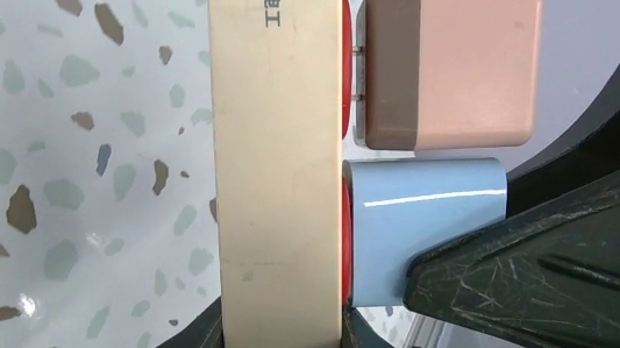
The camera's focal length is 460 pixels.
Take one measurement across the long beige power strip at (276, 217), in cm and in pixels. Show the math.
Real size ≈ 2.7 cm
Edge pixels: (219, 217), (340, 217)
Apparent size = 340 - 219 = 121 px
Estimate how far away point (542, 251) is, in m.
0.115
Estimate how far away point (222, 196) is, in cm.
9.9
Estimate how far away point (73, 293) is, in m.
0.211
